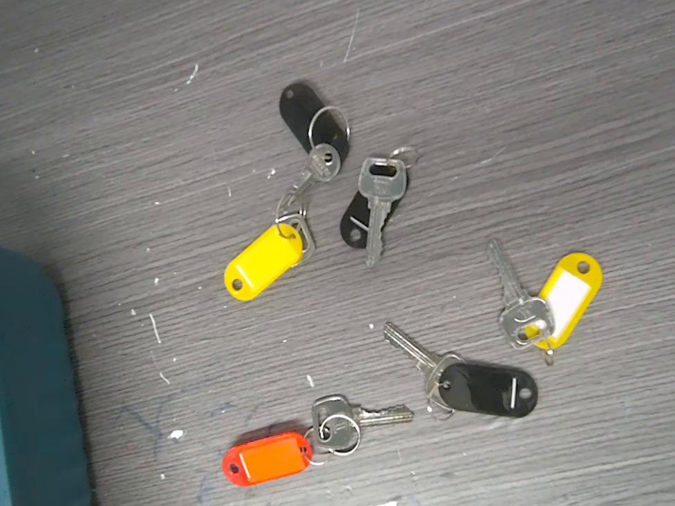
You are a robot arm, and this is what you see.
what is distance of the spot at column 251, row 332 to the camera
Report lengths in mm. 261
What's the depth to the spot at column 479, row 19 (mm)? 255
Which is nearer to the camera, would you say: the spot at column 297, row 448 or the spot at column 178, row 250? spot at column 297, row 448
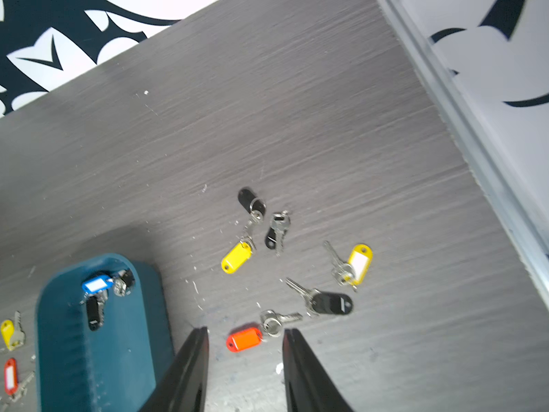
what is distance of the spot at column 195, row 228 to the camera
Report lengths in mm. 343
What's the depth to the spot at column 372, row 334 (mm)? 286
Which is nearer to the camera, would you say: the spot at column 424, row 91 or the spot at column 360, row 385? spot at column 360, row 385
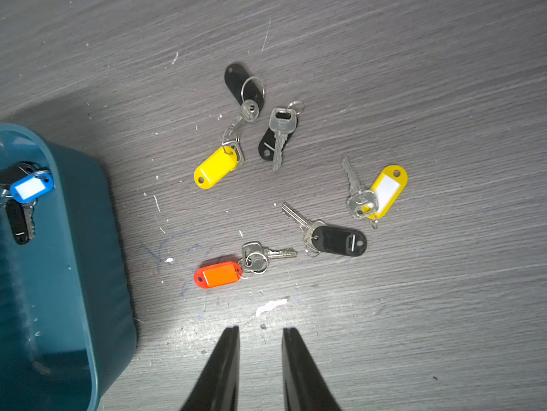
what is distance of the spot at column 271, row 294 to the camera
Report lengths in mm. 226
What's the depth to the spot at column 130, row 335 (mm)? 229
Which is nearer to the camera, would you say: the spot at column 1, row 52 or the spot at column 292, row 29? spot at column 292, row 29
